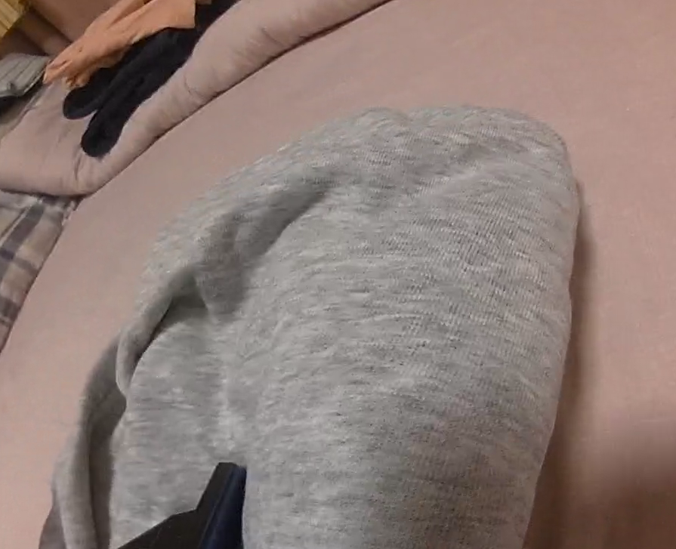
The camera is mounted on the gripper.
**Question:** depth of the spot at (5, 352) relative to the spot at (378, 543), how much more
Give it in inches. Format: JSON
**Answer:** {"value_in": 19}

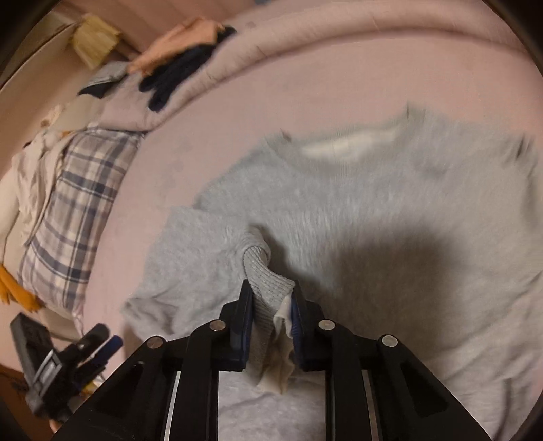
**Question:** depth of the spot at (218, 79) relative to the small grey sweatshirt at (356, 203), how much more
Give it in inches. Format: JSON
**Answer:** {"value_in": 10}

